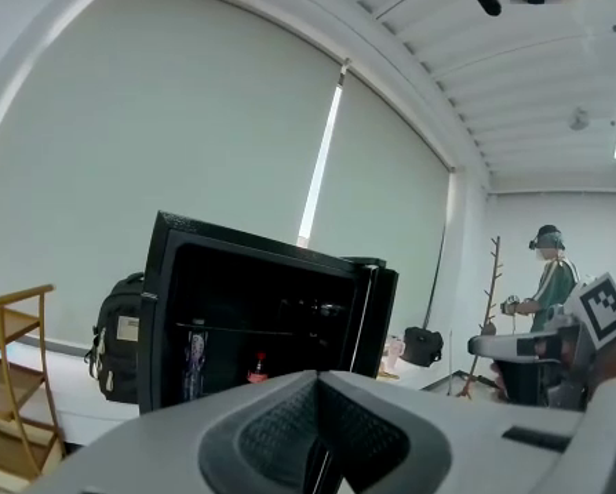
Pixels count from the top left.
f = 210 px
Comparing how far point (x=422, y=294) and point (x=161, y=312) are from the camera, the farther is point (x=422, y=294).
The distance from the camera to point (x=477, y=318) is 7.6 feet.
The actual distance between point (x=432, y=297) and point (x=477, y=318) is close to 3.7 feet.
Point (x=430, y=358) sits 5.1 feet from the camera.
